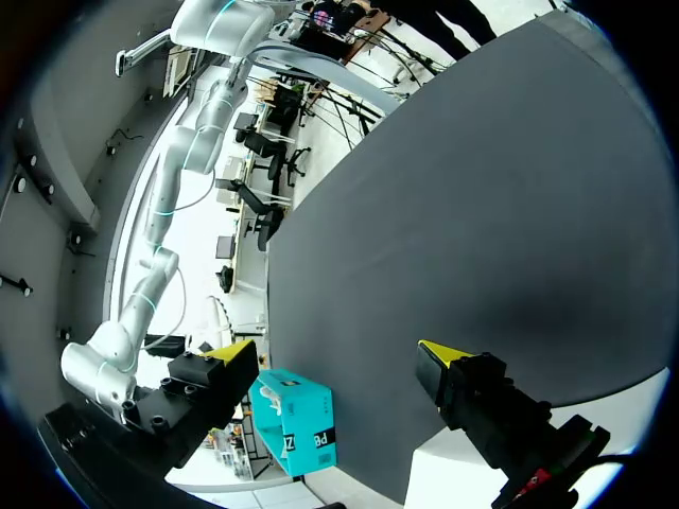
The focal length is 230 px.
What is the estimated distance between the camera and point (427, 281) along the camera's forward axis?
1.229ft

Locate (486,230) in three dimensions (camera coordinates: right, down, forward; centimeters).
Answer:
(22.9, -4.5, 28.8)

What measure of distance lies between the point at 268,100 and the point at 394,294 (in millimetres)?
3620

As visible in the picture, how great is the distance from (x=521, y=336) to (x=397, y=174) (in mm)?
405

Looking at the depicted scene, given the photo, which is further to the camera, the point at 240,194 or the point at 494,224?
the point at 240,194

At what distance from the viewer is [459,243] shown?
32.7 cm

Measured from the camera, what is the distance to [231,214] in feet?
11.072

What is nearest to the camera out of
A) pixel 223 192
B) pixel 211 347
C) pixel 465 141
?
pixel 465 141

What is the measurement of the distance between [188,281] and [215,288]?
450 mm

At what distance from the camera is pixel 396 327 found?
1.372 feet

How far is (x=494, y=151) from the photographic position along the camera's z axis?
27.0 cm

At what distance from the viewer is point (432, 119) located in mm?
382

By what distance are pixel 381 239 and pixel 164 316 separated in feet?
10.880

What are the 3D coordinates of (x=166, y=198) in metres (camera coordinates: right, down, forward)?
(-0.480, -0.172, 0.476)

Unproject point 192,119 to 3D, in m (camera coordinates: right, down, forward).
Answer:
(-3.012, -2.930, 3.240)

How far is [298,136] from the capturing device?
368.0 cm

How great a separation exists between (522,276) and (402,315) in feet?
0.778

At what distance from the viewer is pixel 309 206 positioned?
84.5 cm

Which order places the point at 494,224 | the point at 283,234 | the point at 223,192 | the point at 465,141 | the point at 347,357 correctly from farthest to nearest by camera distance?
the point at 223,192
the point at 283,234
the point at 347,357
the point at 465,141
the point at 494,224

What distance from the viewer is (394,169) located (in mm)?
473

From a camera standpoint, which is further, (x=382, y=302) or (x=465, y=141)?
(x=382, y=302)

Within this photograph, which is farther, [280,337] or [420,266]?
[280,337]

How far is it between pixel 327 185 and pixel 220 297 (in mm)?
2894
